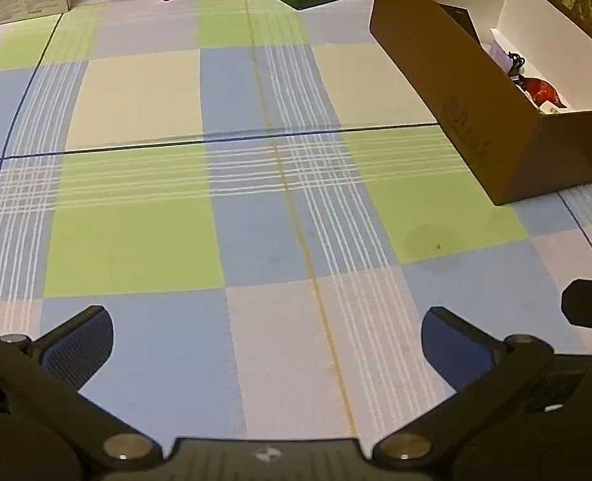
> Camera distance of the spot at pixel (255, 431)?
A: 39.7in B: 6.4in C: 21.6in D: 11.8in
D
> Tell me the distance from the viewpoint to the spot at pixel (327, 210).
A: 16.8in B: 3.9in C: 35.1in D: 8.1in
A
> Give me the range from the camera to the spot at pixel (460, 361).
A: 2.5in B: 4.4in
B
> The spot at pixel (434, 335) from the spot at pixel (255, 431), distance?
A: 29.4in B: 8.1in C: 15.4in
B
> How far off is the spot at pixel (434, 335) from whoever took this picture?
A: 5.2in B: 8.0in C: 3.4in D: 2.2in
A
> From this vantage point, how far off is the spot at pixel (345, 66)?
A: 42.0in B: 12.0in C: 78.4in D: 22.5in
D
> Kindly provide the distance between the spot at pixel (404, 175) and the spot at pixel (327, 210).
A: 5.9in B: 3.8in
B
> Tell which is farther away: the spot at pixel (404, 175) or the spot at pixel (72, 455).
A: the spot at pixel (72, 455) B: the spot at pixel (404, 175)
B
